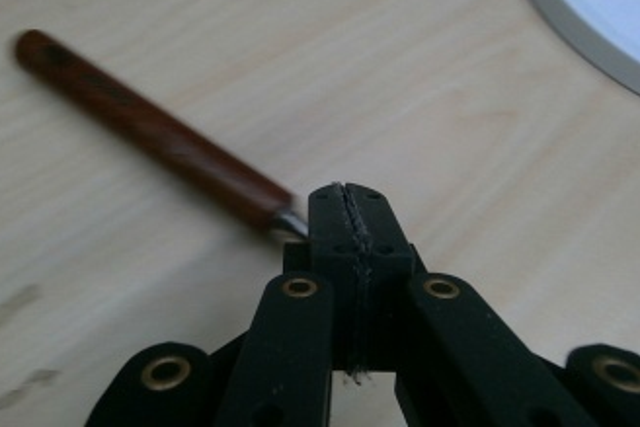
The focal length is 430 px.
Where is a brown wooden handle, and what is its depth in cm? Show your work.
Pixel: (250, 195)
Endpoints: (139, 144), (161, 112)
Size in the image = √((161 - 139)² + (144 - 112)²) = 39 px
Actual size ≈ 1.4 cm
Depth = focal length × actual size / size in the image = 430 × 1.4 / 39 = 15.4 cm
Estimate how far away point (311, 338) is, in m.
0.059
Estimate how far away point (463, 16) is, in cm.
19.7
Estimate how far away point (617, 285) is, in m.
0.148
